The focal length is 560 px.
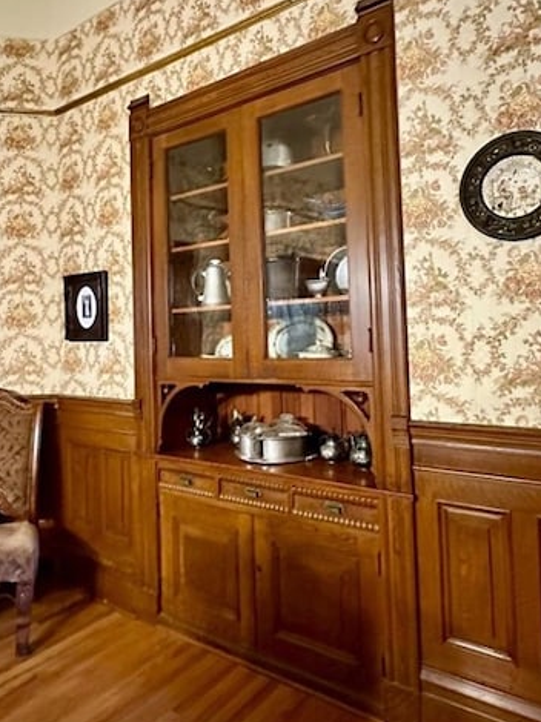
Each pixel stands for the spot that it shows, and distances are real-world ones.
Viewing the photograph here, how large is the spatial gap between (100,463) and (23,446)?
0.40 metres

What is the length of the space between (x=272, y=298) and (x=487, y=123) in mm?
991

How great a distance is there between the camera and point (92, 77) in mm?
2874

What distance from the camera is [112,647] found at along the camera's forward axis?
99.2 inches

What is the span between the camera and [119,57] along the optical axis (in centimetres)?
274

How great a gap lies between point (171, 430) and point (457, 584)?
141cm

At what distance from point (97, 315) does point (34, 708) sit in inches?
66.3

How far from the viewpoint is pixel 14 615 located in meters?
2.81

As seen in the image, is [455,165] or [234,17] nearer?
[455,165]

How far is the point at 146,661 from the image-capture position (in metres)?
2.41

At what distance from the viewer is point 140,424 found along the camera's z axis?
8.83 ft

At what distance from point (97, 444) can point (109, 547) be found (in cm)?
52

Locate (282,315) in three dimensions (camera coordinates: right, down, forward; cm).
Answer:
(5, -19, 223)

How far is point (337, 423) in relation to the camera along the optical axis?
2387 mm

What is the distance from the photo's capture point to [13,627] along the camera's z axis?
106 inches

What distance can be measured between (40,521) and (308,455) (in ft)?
5.38

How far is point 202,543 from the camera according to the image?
2.48 meters

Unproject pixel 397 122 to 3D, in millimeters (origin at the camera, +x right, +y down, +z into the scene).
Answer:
(430, -817, 1829)

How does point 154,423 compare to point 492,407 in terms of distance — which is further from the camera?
point 154,423

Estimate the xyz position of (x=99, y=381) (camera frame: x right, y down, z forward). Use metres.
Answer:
(-0.90, 0.10, 2.93)
